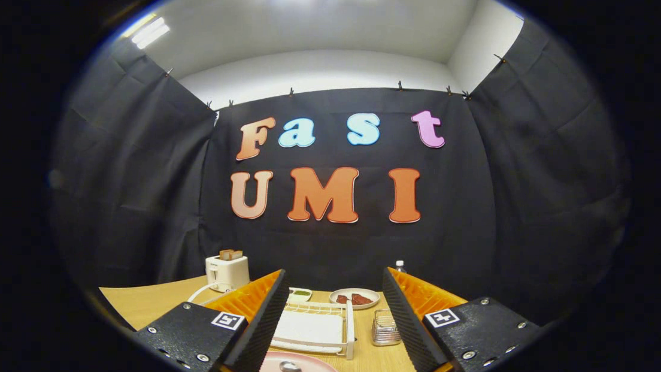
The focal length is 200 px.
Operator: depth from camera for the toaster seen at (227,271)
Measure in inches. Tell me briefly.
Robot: Around 22.6 in.
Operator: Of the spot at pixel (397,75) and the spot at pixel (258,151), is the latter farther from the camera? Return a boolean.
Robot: false
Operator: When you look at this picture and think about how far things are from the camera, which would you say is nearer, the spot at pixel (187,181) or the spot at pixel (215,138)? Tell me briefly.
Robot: Pretty sure it's the spot at pixel (187,181).
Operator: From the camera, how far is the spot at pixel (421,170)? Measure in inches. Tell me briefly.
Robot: I'd say 35.3 in.
